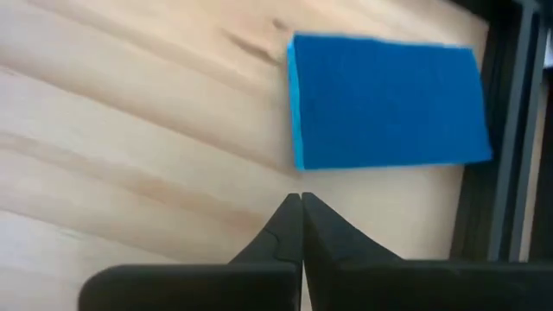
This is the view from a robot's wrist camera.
the blue sponge width (real) (millimeters): 64
the blue sponge depth value (millimeters): 140
